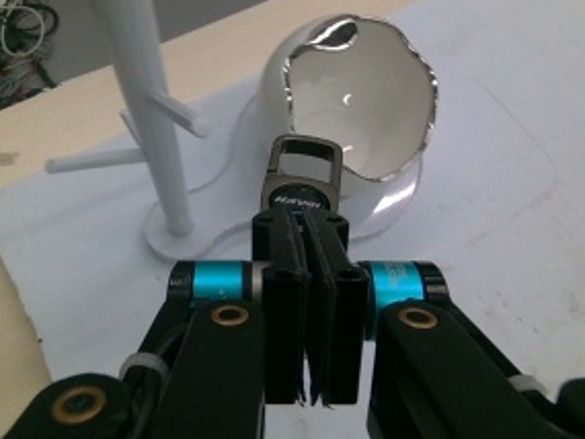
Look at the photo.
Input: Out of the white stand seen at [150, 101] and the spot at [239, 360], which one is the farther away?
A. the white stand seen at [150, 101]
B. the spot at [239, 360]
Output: A
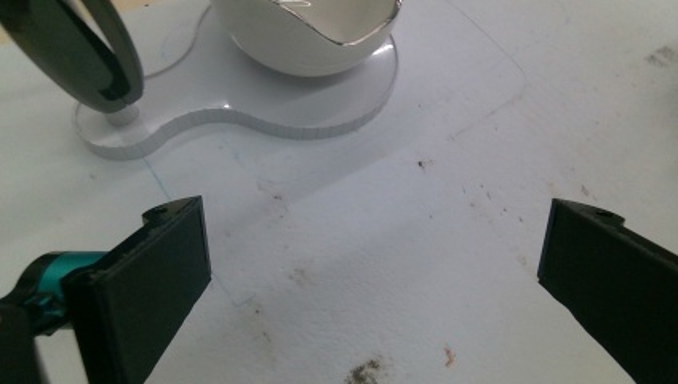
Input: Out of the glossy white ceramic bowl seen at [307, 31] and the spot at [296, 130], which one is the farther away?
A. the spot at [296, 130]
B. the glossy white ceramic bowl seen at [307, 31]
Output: A
